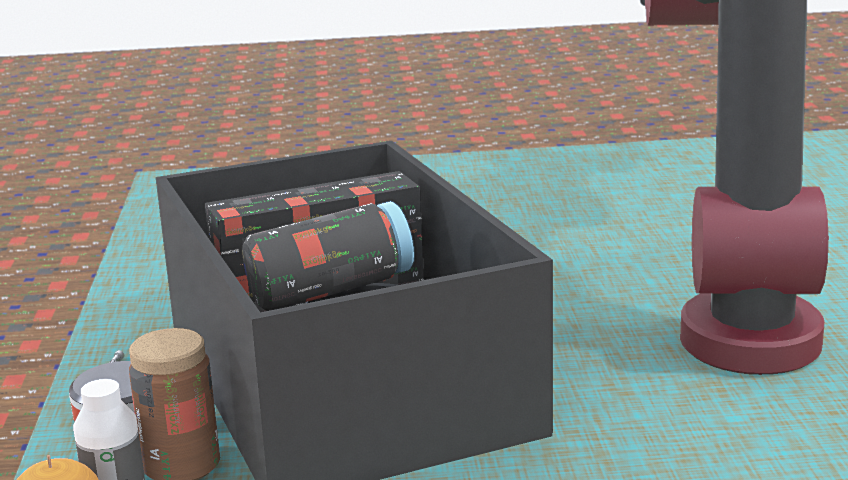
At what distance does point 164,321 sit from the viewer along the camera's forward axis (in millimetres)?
1381

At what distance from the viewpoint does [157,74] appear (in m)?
5.08

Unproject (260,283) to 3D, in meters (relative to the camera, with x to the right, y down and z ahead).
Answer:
(-0.141, 0.038, 1.098)

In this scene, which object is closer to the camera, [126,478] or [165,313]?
[126,478]

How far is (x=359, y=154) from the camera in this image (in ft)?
4.51

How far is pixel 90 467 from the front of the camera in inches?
40.37

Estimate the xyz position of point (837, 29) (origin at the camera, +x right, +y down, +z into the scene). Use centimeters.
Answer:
(174.8, -89.0, 537.3)

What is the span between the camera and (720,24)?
120.9 centimetres

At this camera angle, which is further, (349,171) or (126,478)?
(349,171)

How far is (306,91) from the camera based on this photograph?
15.586 feet

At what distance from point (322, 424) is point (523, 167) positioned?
85.7 centimetres

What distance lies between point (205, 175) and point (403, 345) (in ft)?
1.25

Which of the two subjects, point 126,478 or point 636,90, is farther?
point 636,90

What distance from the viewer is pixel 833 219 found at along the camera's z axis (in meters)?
1.59

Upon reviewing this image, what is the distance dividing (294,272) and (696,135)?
3.15m

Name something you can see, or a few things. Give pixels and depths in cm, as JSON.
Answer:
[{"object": "jar", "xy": [327, 255], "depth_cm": 110.7}]

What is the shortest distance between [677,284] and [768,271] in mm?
232

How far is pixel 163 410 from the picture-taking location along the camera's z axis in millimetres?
1044
